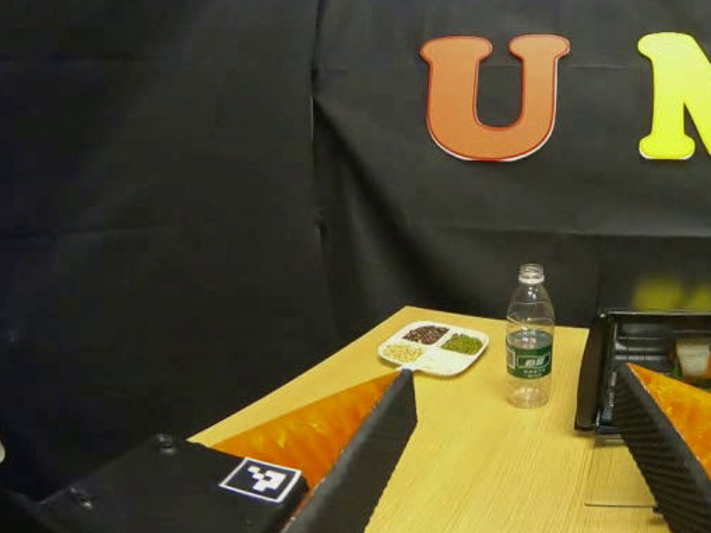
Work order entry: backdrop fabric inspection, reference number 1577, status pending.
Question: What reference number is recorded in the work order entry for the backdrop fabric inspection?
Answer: Reference number 1577.

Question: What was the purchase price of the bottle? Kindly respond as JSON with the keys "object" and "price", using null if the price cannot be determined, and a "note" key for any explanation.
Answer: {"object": "bottle", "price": null, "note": "The price cannot be determined from the photo."}

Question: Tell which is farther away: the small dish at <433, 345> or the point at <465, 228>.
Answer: The point at <465, 228>

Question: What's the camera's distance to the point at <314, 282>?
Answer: About 103.7 centimeters

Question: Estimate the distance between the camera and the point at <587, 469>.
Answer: About 39.7 centimeters

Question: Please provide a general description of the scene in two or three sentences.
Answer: A light wooden table stands before a dark cloth backdrop on which large decorative letters are mounted. On the table are a divided plate holding small foodstuffs, a plastic bottle, and a dark appliance that is partly out of view. The two jaws of a gripper extend into the lower part of the picture.

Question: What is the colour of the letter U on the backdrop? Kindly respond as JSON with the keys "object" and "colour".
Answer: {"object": "letter U", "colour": "orange"}

